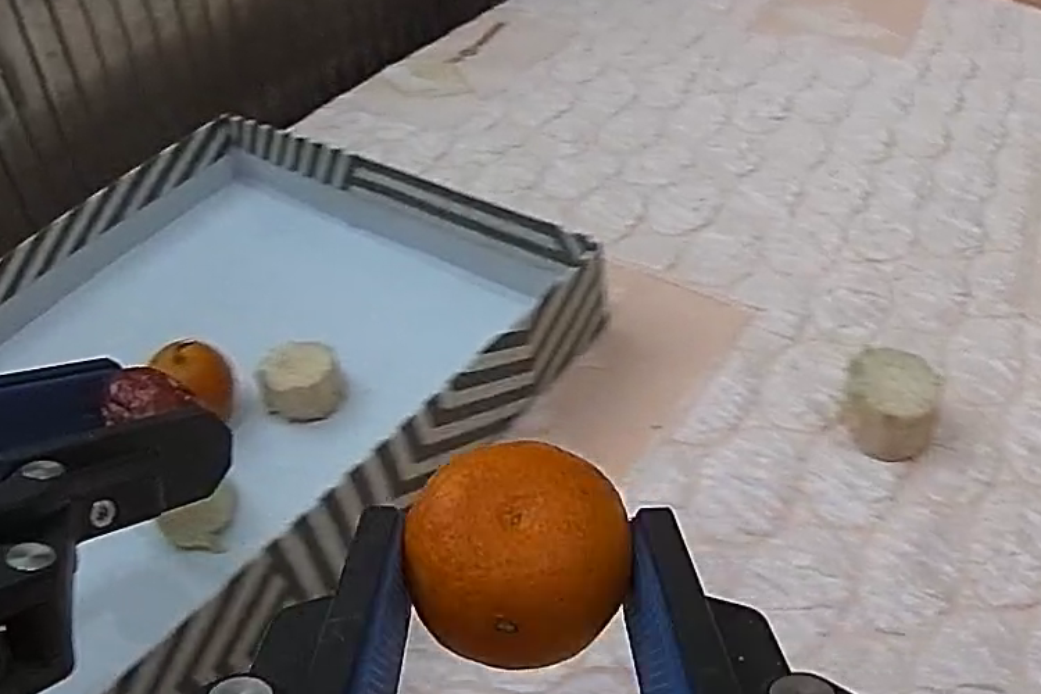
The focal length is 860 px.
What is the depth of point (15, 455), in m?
0.13
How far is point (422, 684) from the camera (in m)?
0.21
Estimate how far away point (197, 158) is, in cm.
39.4
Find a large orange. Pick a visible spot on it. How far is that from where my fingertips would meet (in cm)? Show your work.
Where the fingertips would meet: pixel (505, 554), depth: about 12.9 cm
Large orange: pixel (517, 535), depth: about 10.8 cm
Forward = object depth - fingertip depth = 10.8 - 12.9 = -2.1 cm
Right of the fingertips: about 0.1 cm
Down from the fingertips: about -0.9 cm
Straight-line distance = sqrt(forward^2 + right^2 + down^2) = sqrt((-2.1)^2 + 0.1^2 + (-0.9)^2) = 2.3 cm
